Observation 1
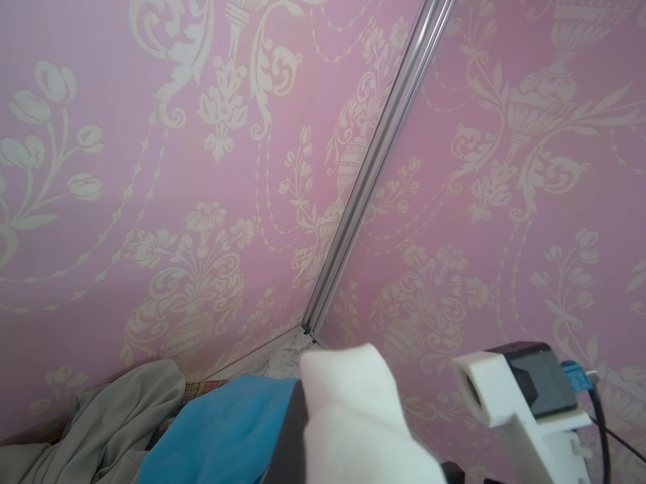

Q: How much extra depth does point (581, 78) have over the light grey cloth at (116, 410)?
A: 55 mm, approximately.
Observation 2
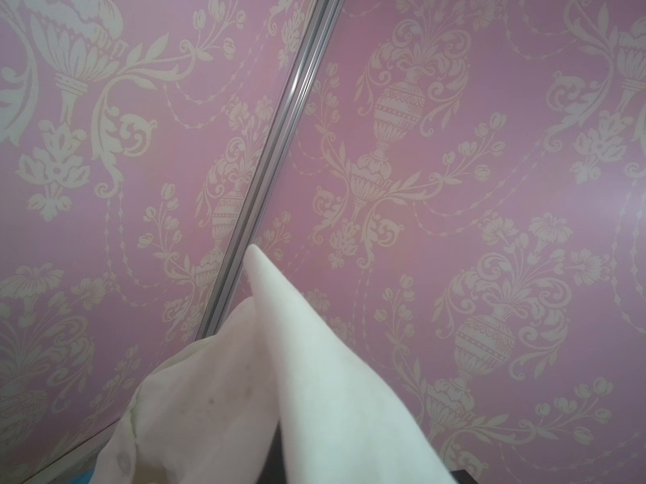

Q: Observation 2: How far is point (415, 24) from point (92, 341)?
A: I get 688 mm.
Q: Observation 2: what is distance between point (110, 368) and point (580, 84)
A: The distance is about 817 mm.
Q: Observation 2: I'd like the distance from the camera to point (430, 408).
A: The depth is 493 mm.
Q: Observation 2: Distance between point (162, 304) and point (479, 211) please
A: Roughly 559 mm in a straight line.
